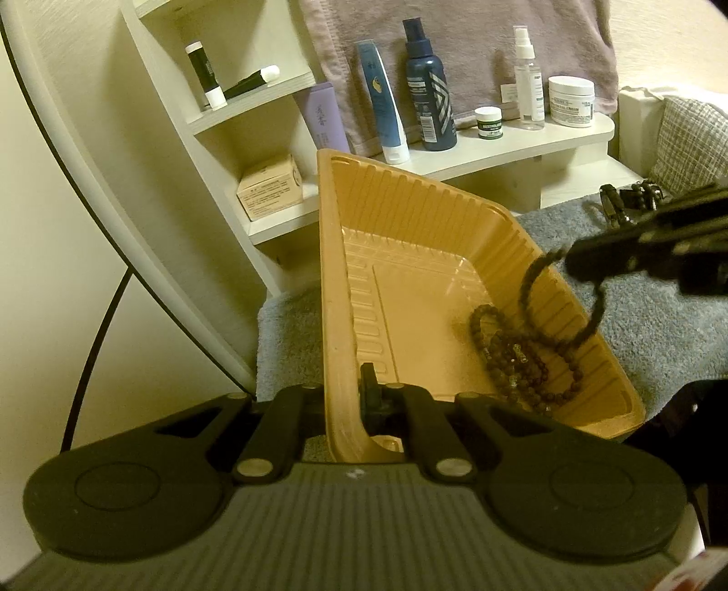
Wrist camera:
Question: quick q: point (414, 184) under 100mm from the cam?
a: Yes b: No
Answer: b

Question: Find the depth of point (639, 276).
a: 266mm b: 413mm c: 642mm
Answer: a

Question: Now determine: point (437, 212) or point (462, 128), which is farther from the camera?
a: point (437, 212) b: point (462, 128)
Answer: b

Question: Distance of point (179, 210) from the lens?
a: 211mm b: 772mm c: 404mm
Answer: c

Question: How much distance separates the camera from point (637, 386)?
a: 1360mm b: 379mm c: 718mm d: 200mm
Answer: d

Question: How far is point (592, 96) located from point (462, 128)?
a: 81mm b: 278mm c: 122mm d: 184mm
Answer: d

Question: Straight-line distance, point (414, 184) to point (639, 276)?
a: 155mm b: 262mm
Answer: b

